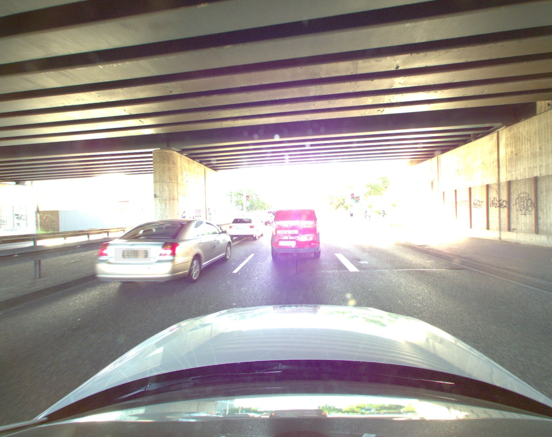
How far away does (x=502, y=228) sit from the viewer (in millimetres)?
9288

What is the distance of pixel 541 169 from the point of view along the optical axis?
755 cm

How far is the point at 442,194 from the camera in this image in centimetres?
1339

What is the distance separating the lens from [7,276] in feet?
20.6

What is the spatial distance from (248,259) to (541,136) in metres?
10.9

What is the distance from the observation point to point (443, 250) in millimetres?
8066

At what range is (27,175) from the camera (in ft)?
73.4

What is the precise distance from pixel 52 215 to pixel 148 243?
33.1 m

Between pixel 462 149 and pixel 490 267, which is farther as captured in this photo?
pixel 462 149

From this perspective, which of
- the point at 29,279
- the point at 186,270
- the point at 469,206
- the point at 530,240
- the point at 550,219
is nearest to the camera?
the point at 186,270

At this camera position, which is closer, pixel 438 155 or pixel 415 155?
pixel 438 155

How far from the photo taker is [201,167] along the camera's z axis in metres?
16.4

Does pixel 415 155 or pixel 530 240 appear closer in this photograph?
pixel 530 240

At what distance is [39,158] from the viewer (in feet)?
51.5

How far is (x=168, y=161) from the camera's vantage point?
1272 centimetres

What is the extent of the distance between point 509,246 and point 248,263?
9.24 metres

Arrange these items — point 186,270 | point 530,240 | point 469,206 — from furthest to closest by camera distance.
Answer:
point 469,206 > point 530,240 > point 186,270

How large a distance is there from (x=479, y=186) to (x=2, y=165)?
28.9 meters

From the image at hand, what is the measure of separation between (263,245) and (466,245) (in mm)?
8579

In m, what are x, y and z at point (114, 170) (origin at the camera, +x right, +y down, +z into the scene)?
(-12.70, -3.76, 20.12)

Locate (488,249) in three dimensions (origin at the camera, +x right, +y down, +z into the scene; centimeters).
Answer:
(737, 104, 774)

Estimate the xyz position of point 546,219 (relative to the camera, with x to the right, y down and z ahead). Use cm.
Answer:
(925, 4, 746)

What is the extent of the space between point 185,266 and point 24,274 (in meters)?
4.27
